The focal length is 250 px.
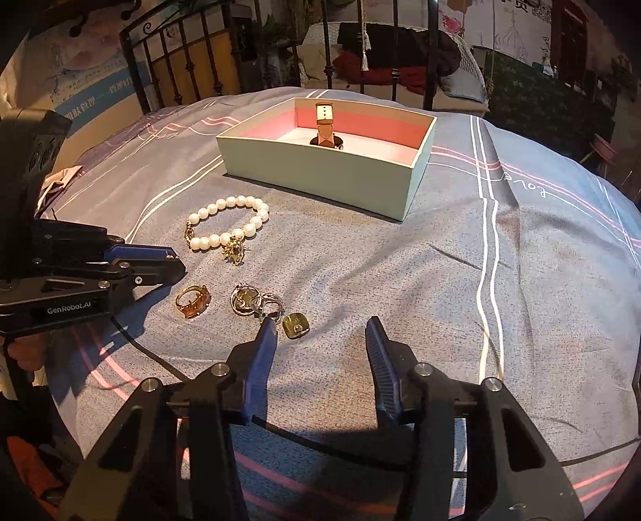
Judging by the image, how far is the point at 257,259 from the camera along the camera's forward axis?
0.166 metres

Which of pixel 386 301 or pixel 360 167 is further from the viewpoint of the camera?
pixel 360 167

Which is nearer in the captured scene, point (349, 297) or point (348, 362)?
point (348, 362)

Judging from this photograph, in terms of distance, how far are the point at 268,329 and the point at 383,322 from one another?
0.061 m

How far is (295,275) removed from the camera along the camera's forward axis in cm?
15.3

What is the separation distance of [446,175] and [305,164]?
150mm

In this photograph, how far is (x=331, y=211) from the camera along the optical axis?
196 millimetres

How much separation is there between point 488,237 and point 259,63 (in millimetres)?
1586

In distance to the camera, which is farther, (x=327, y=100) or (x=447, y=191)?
(x=327, y=100)

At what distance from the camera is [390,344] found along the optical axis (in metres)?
0.089

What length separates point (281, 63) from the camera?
67.18 inches

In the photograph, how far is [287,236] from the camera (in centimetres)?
17.8

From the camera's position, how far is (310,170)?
194 mm

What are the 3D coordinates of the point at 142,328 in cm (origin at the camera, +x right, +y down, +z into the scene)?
(-11.6, 4.5, 12.6)

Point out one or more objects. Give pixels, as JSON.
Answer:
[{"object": "silver hoop", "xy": [269, 303]}]

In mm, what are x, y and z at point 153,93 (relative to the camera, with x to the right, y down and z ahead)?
(-802, -801, 786)

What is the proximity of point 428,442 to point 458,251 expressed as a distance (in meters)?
0.137

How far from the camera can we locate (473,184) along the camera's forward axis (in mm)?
216
